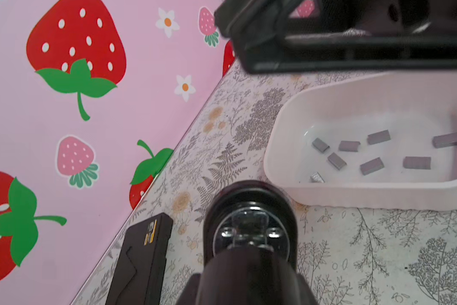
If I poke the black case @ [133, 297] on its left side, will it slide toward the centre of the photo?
yes
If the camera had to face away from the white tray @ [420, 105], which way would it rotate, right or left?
left
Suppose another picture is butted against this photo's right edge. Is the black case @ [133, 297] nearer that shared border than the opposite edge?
no
